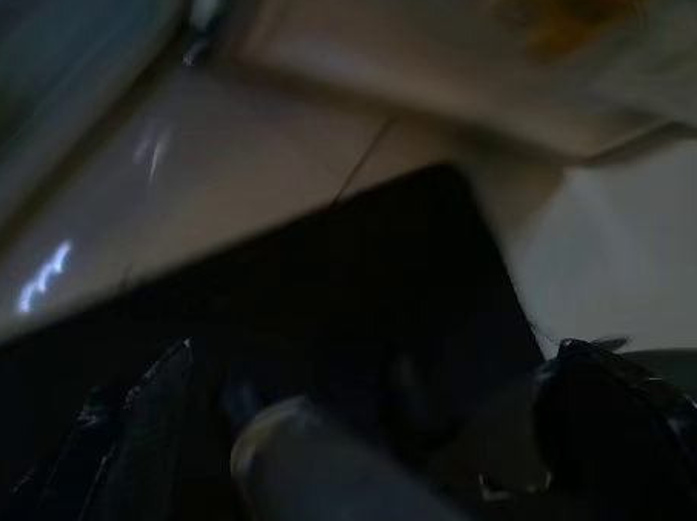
So how far away from us is the spot at pixel column 145, row 398 in this picture? No need to be exact. Use a full sentence.
The spot at pixel column 145, row 398 appears at a camera distance of 86 millimeters.
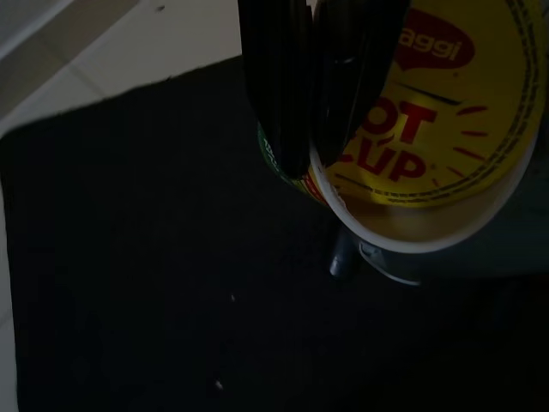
So how far away from us is the yellow instant-noodle cup at column 429, row 129 in this picture? No need to be exact. Use a full sentence.
The yellow instant-noodle cup at column 429, row 129 appears at a camera distance of 116 millimeters.
